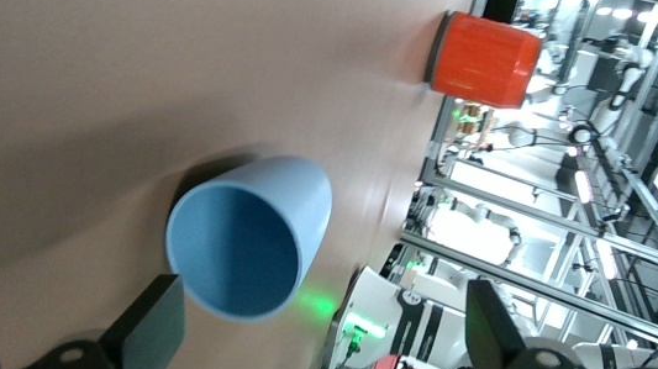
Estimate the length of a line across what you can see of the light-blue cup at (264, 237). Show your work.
Physical size ≈ 7.7 cm
Edge pixels: (182, 197), (312, 261)
Size in pixels = √((312 − 182)² + (261 − 197)²) = 145 px
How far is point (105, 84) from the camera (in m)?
0.188
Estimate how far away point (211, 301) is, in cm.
26.0
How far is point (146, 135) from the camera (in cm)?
22.1
